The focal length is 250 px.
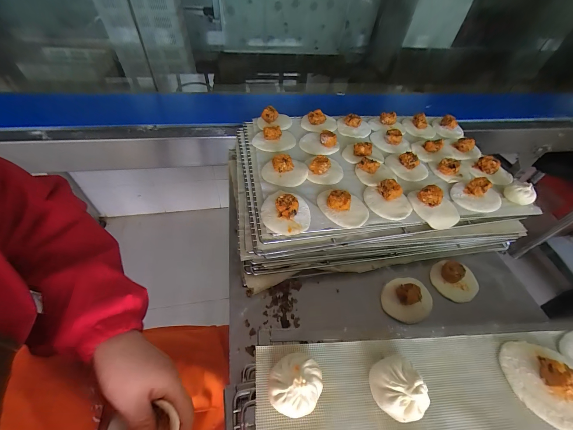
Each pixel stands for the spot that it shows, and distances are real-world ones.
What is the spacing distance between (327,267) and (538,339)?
29.9 cm

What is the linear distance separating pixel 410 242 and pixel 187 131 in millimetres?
661

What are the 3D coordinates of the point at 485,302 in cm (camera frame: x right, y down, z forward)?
(44.1, 19.4, 54.3)

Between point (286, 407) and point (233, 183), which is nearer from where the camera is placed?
point (286, 407)

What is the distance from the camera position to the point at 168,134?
27.89 inches

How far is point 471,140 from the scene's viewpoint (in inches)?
23.82

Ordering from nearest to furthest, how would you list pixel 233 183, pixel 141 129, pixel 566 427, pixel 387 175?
pixel 566 427 < pixel 387 175 < pixel 233 183 < pixel 141 129

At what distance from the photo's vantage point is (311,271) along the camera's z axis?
0.477m

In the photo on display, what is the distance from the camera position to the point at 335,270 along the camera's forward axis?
1.595 feet

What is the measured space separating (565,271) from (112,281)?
229.2cm

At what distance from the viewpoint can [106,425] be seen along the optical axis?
25.3cm

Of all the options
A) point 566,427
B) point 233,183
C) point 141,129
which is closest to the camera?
point 566,427

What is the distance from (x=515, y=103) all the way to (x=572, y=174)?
0.464 m

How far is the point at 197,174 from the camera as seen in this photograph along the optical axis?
1.380 meters

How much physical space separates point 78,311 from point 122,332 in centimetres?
4.6

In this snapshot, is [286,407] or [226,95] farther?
[226,95]

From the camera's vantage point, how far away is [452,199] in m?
0.516

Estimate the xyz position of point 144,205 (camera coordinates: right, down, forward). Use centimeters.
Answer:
(-85.7, -5.7, 148.6)

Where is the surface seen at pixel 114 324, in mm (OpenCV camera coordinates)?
(-181, 115, 259)

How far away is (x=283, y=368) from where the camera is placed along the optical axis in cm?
25.1

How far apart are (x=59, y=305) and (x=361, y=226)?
435 mm

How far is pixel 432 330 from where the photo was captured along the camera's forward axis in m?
0.316

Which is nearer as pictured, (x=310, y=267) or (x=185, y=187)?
(x=310, y=267)
